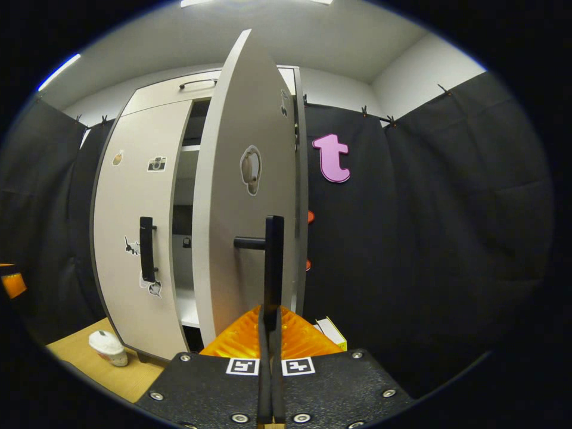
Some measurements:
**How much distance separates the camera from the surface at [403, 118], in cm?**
58.9 cm

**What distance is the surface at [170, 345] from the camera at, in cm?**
22.5 cm

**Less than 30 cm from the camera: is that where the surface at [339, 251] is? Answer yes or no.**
No

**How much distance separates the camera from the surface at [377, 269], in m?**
0.632 m

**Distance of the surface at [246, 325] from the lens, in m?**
0.099 m

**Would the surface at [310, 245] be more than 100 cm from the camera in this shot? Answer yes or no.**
No

